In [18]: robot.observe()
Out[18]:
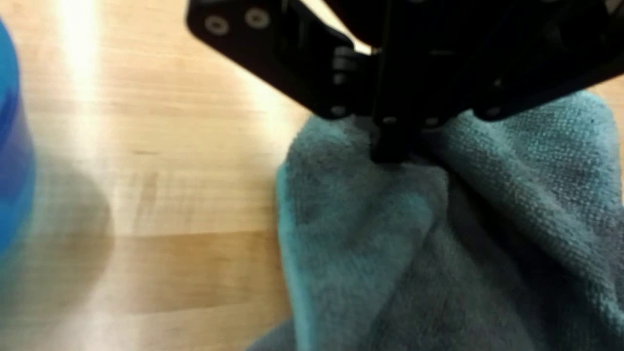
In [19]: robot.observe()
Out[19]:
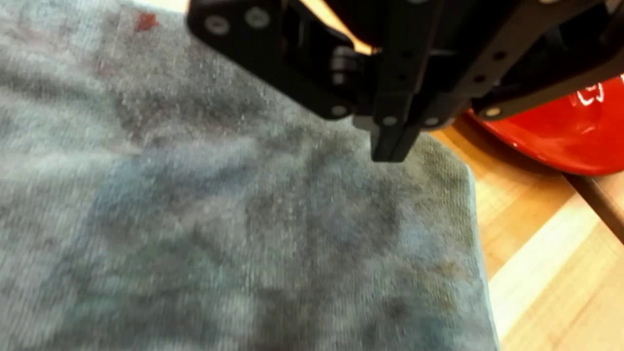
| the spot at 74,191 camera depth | 0.151 meters |
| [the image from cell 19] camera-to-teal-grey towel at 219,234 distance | 0.157 meters |
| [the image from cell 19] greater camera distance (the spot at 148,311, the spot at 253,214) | The spot at 253,214 |
